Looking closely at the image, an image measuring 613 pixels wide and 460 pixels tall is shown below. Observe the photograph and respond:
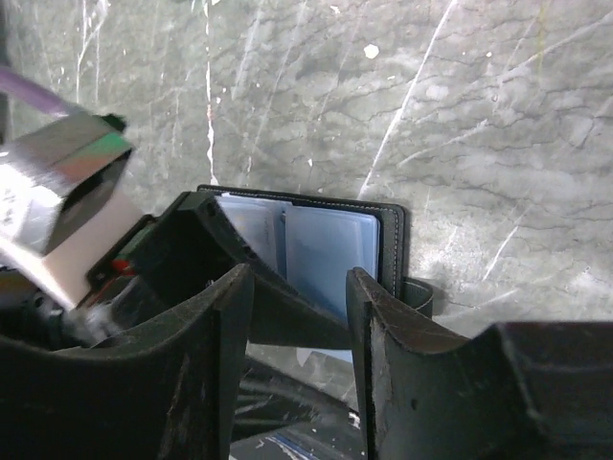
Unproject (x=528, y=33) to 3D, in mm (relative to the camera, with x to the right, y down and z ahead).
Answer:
(87, -79, 152)

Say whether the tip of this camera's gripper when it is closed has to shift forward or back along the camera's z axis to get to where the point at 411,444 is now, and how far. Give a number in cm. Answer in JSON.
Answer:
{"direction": "back", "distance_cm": 8.2}

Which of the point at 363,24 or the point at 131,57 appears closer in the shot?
the point at 363,24

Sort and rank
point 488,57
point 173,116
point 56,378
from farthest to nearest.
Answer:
point 173,116, point 488,57, point 56,378

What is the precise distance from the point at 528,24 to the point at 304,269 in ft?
0.54

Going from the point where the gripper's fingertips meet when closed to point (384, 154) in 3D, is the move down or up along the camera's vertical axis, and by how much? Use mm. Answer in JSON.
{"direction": "up", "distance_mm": 55}

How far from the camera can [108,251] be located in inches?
6.49

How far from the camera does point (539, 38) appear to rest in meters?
0.15

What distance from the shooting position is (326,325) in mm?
214

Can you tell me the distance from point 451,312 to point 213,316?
14.2 cm

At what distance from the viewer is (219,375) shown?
0.11 m

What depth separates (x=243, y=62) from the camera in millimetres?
232

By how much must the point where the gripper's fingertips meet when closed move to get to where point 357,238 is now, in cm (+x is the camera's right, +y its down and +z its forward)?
(2.7, -1.1, 5.6)

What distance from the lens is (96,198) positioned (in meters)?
0.14

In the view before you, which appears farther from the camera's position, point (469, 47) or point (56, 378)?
point (469, 47)

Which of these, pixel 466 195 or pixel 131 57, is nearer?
pixel 466 195

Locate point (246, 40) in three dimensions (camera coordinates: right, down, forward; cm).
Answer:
(-4.1, -11.3, 22.6)

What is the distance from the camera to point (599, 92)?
0.474 feet

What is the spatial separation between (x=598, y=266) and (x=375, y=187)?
10.6 cm

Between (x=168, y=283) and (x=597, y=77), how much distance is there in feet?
0.67

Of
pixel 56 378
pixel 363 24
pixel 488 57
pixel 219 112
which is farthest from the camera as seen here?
pixel 219 112

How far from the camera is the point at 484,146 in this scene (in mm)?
171

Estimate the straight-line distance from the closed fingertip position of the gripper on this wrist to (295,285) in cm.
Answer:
9.0

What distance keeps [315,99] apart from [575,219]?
0.14 meters

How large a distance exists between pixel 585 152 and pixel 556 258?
47mm

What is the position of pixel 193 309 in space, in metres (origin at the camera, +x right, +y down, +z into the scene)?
(-0.032, 0.022, 0.100)

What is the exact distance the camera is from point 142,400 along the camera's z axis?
59 millimetres
